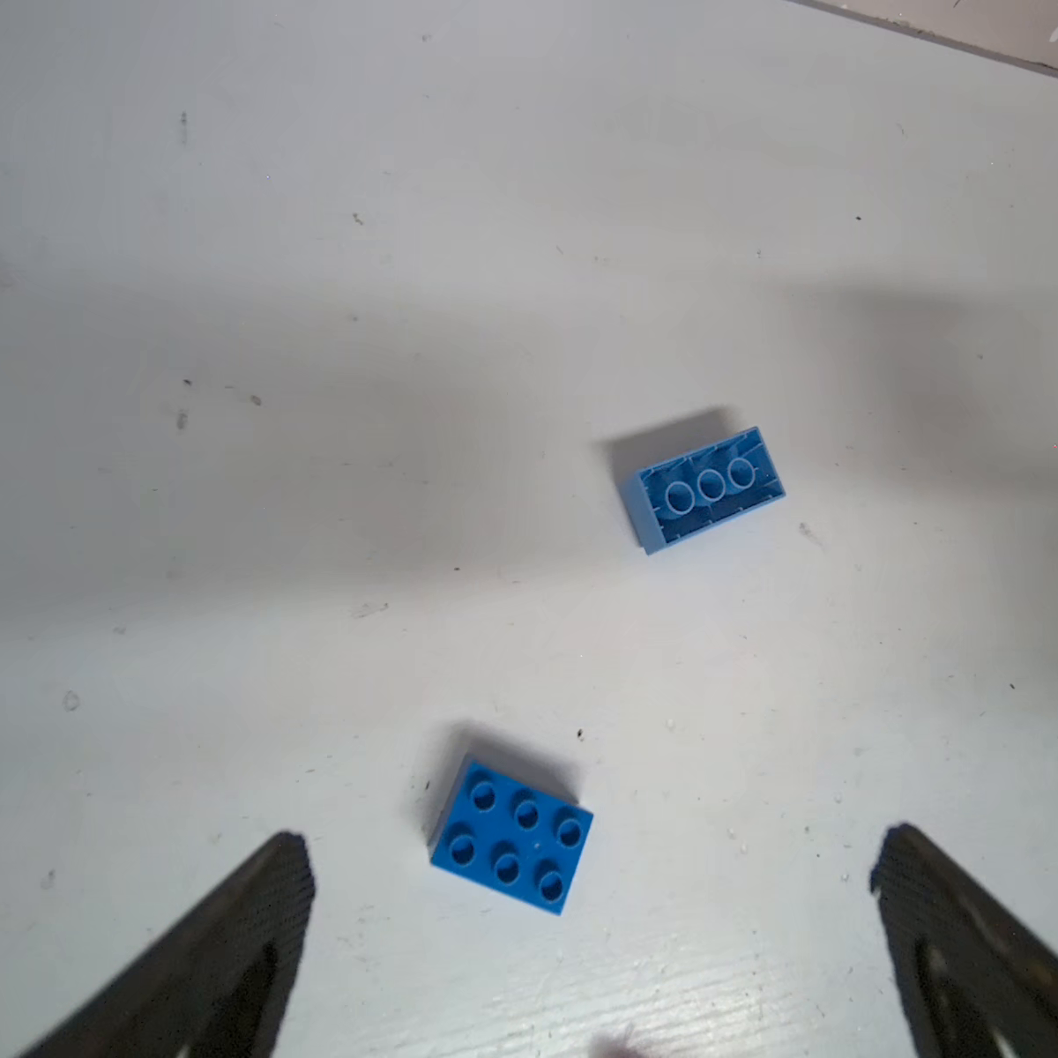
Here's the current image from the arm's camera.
I'm curious how long the blue lego brick at [689, 494] is. Answer in a sentence. I'd put the blue lego brick at [689, 494] at 6.8 cm.
Camera distance of the blue lego brick at [689, 494]? Tell me briefly. Close to 24.4 cm.
Planning a pinch grasp: is the blue lego brick at [689, 494] narrower than the 7 cm finger gap? Return a boolean. true
